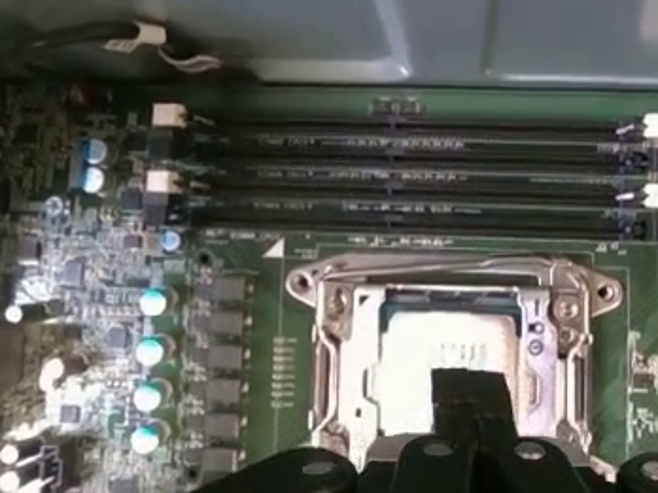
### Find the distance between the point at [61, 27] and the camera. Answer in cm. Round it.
Estimated at 19 centimetres.

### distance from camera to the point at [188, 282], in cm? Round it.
It's roughly 24 centimetres from the lens.

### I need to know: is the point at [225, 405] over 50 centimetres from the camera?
Nope

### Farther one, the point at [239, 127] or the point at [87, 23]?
The point at [239, 127], by depth.

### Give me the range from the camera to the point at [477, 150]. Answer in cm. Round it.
Maybe 23 centimetres.

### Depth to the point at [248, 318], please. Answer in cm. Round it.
The point at [248, 318] sits about 24 centimetres away.

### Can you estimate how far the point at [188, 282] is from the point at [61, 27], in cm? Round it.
Straight line: 9 centimetres.

